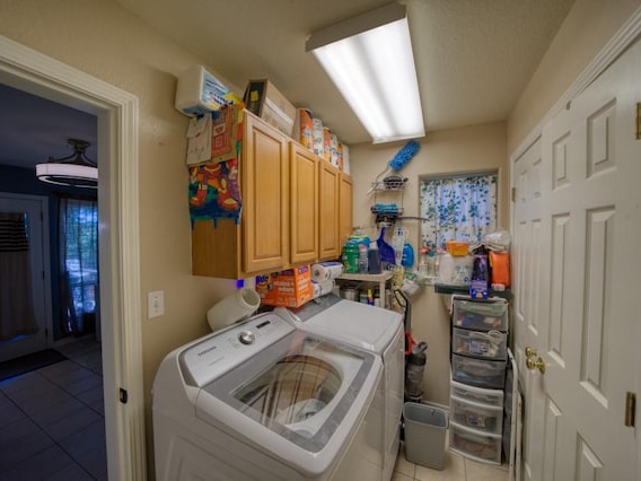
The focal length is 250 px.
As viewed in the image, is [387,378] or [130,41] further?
[387,378]

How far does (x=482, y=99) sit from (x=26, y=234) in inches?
222

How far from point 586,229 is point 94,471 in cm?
322

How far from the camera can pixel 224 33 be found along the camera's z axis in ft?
4.06

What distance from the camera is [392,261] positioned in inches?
94.9

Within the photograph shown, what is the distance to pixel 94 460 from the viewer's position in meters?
1.90

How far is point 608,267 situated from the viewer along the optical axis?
0.83 metres

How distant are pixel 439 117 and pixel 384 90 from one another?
0.75 metres

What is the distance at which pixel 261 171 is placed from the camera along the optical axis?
1314mm

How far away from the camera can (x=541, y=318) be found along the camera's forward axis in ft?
4.34

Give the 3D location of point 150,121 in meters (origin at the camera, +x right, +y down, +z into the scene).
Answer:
(-0.79, -0.56, 1.19)

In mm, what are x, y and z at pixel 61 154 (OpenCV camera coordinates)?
(-3125, -1045, 3088)

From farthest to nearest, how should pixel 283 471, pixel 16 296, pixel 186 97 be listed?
pixel 16 296 → pixel 186 97 → pixel 283 471

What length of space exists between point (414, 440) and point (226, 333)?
5.36ft

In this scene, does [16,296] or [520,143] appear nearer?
[520,143]

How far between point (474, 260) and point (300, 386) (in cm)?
171

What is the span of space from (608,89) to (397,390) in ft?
5.89

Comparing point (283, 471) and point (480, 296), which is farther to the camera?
point (480, 296)

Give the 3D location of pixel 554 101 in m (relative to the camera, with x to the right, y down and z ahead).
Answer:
(1.17, -0.69, 1.25)

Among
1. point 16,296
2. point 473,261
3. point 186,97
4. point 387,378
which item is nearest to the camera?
point 186,97

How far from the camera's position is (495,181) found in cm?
221

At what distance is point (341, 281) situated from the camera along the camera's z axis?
250 cm

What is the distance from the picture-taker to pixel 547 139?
1.27 m
